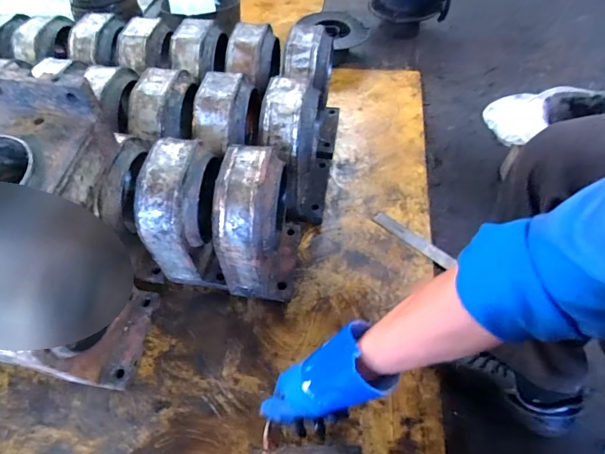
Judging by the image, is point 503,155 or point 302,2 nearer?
point 503,155

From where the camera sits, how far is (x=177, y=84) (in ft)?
2.636

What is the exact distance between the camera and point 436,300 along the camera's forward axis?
0.443 meters

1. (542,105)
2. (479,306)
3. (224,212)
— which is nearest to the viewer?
(479,306)

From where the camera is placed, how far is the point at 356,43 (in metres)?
1.427

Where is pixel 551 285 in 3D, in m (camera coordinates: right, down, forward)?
(0.208, 0.050, 0.351)

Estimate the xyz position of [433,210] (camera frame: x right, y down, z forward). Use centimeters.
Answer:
(33.3, -4.3, 103.4)

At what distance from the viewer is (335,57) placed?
1397 millimetres

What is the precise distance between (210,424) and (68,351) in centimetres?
28.8

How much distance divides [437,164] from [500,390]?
2.099 feet

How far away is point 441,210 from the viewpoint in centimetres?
103.6

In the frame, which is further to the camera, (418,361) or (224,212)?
(224,212)

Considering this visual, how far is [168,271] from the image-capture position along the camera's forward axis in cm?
78.8

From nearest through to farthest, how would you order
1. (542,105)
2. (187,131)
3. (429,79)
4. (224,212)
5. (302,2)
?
(224,212), (187,131), (542,105), (429,79), (302,2)

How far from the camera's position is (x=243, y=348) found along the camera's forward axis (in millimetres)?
770

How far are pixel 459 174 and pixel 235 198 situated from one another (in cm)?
75.2

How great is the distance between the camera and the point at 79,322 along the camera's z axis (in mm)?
618

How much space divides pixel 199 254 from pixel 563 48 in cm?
164.3

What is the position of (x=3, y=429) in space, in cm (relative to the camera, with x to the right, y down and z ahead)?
(-56.1, 38.0, 65.1)

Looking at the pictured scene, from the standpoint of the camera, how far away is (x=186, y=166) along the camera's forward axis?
64.9 cm

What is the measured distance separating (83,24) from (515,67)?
1.468 meters

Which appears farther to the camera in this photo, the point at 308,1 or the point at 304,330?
the point at 308,1

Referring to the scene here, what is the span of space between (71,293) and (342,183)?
722mm
